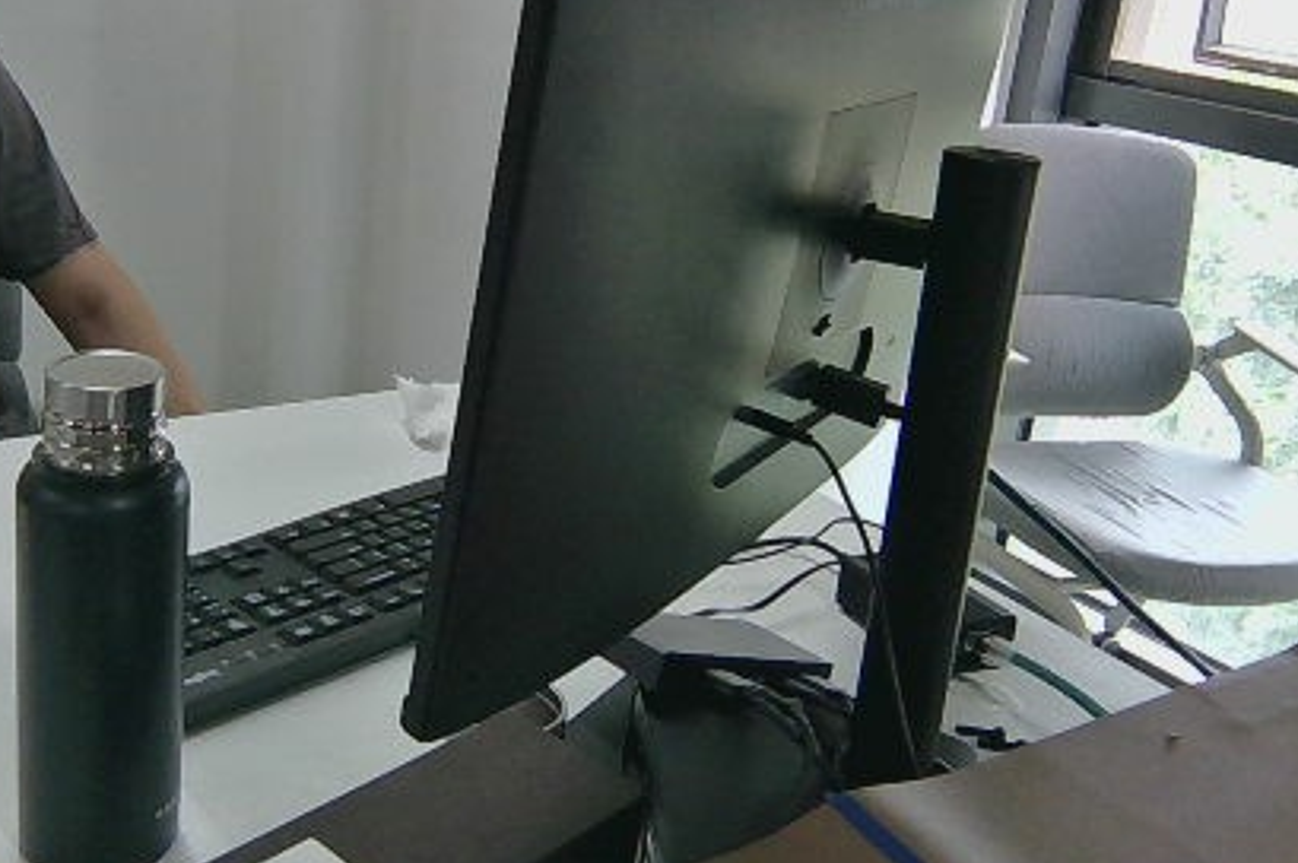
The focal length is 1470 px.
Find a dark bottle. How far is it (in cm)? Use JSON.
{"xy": [103, 496], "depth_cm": 58.5}
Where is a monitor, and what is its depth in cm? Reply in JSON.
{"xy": [760, 36], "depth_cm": 54.3}
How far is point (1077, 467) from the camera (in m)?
2.026
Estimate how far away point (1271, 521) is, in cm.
190.2
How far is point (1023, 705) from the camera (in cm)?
83.6
